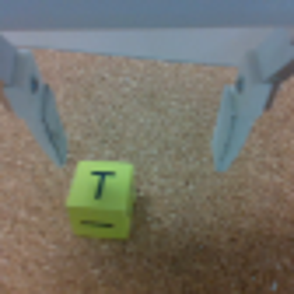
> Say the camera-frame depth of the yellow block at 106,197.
Approximately 21 centimeters.
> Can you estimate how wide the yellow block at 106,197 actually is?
roughly 4 centimeters
